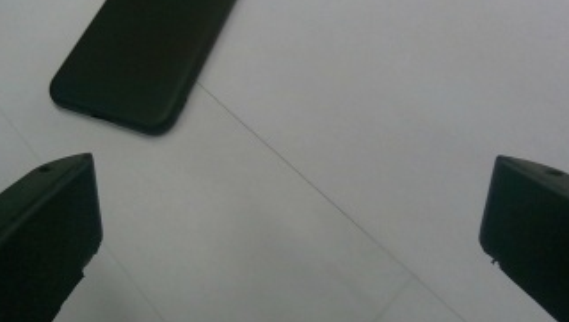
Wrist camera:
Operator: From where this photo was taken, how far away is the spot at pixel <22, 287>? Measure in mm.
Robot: I'd say 61 millimetres.
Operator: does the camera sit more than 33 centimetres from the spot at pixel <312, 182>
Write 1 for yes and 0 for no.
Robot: 0
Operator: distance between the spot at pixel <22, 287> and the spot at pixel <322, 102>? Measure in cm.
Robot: 17.3 centimetres or so.
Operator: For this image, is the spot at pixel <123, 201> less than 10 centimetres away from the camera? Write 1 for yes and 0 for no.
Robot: 0
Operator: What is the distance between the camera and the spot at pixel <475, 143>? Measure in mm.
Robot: Estimated at 204 millimetres.
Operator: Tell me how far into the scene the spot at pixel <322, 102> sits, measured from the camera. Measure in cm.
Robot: Around 21.3 centimetres.
